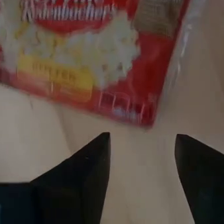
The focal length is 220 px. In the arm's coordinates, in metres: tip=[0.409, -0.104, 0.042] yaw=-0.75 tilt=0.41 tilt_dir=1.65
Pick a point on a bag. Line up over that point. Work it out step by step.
Bag: pixel (81, 45)
Spot straight below the gripper: (162, 127)
Error right in the picture ~ -0.053 m
Error up in the picture ~ 0.060 m
Picture right, in the arm's axes = (cos(yaw), sin(yaw)) = (cos(-0.75), sin(-0.75)) = (0.732, -0.682)
Picture up, in the arm's axes = (-sin(yaw), cos(yaw)) = (0.682, 0.732)
Move = error right * picture right + error up * picture up = -0.053 * (0.732, -0.682) + 0.060 * (0.682, 0.732) = (0.002, 0.080) m
Target = tip + move = (0.409, -0.104) + (0.002, 0.080) = (0.411, -0.024) m
Distance to move = sqrt(0.002**2 + 0.080**2) = 0.080 m
Lined up already (within 0.02 m)? 0.080 >= 0.02, so no
